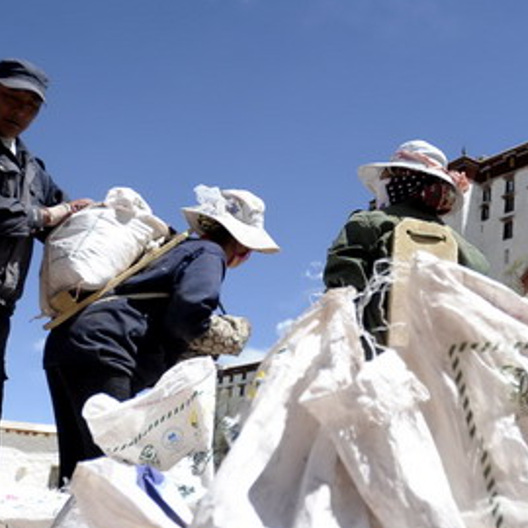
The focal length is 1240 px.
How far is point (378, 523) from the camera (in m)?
2.03
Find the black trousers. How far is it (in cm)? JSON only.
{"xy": [73, 403], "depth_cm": 363.7}
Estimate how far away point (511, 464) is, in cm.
207.6
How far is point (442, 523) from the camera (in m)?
1.99
